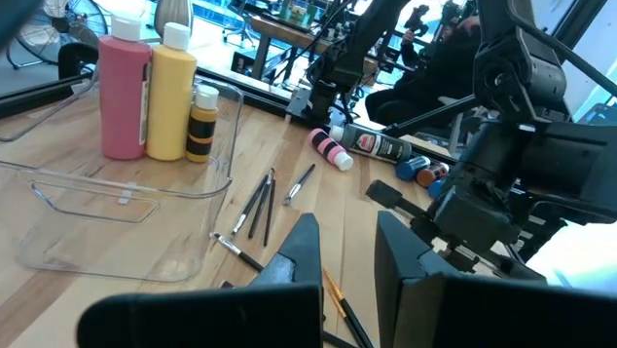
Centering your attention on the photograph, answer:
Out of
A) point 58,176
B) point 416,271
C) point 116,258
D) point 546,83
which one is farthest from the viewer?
point 546,83

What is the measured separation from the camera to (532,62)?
279mm

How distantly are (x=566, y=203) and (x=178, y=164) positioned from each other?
1.381 ft

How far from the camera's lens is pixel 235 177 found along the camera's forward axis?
1.437 ft

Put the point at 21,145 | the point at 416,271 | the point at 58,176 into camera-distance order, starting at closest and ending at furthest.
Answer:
the point at 416,271 → the point at 58,176 → the point at 21,145

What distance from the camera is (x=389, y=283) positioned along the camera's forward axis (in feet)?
0.26

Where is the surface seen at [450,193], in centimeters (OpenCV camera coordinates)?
(12.6, 1.7, 27.9)

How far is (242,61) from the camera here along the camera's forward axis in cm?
252.0

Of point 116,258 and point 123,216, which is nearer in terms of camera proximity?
point 123,216

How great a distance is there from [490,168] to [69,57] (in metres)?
0.66

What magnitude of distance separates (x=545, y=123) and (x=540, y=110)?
0.02 m

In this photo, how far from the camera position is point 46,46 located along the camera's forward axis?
2295 millimetres

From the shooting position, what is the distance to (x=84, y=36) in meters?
2.34

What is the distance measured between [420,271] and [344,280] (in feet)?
0.93

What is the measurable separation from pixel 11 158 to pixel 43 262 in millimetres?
170

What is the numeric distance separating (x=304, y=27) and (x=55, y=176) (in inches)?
81.46

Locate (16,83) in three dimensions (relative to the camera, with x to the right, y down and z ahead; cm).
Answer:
(-193.0, -59.7, 207.2)

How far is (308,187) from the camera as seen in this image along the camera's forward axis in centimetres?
47.5

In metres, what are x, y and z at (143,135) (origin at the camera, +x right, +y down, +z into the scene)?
(-0.205, -0.047, 0.391)

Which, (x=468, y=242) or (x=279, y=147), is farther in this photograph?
(x=279, y=147)

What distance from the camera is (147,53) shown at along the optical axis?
13.41 inches

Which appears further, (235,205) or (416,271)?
(235,205)

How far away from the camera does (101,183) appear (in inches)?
7.97
